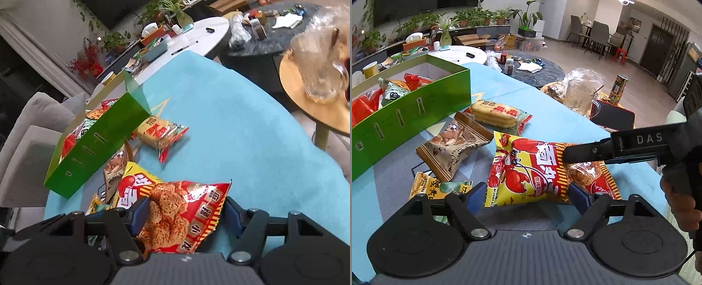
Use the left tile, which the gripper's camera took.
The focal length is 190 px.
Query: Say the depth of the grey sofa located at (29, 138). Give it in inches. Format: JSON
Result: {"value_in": 19.4}
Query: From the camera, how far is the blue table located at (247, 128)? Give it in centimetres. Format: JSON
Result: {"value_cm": 19.6}
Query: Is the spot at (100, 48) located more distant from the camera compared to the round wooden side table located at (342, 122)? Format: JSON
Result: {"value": true}
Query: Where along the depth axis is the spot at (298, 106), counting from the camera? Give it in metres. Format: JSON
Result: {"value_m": 0.293}
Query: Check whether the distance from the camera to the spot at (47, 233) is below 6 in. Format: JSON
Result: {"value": true}
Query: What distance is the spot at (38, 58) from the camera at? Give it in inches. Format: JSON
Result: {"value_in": 67.9}
